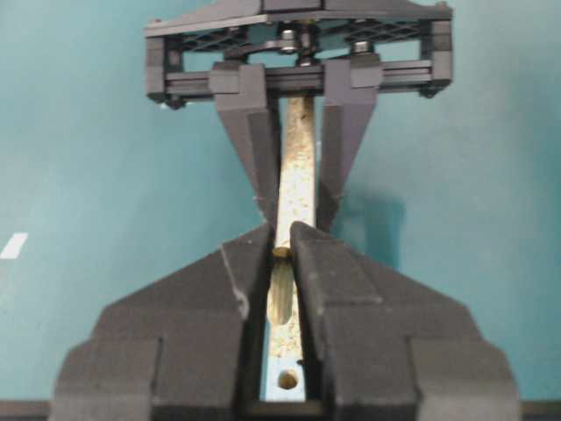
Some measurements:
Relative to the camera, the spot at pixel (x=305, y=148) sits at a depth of 11in.
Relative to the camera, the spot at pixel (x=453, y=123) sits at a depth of 15in.
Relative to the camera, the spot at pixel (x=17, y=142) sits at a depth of 16in.
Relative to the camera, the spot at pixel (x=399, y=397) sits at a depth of 3in.
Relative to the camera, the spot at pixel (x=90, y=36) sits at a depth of 19in.
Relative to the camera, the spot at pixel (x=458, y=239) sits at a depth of 12in.
